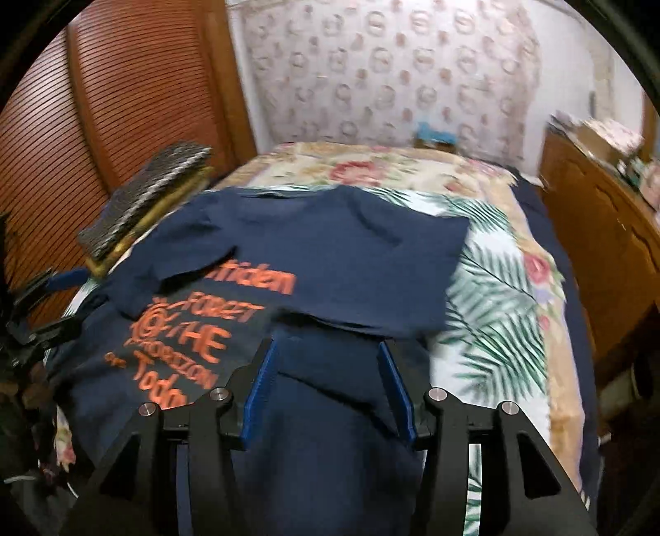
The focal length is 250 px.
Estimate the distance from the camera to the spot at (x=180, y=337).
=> It's roughly 21.5 cm from the lens.
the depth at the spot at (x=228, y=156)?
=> It's about 120.8 cm away.
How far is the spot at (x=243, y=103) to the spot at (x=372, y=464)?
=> Just about 241.3 cm.
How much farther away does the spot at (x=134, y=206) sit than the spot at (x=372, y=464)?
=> Looks like 19.9 cm.
